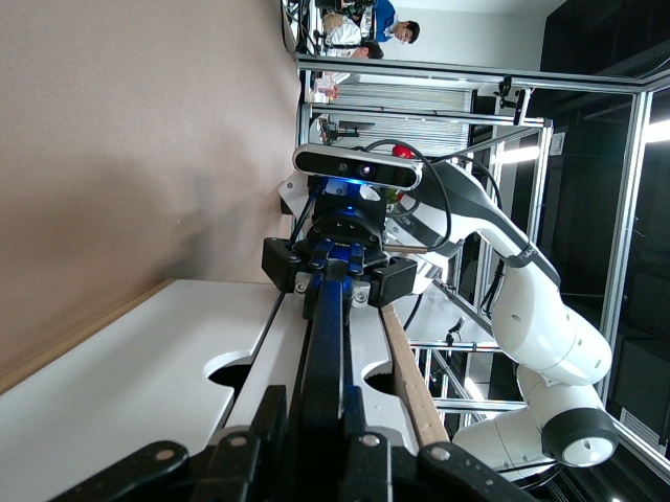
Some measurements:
Tell me if the spot at (393, 414) is farther away than the spot at (67, 290). (yes/no) No.
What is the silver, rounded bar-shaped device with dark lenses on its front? It looks like a depth camera.
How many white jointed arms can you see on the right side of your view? There is one white jointed arm.
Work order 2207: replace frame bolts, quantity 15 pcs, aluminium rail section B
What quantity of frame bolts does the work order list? 15 pcs
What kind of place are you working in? A robotics lab or workshop
I need to know which is nearer the camera, the spot at pixel (322, 345) or the spot at (281, 313). Reply in plain English. The nearer one is the spot at pixel (322, 345).
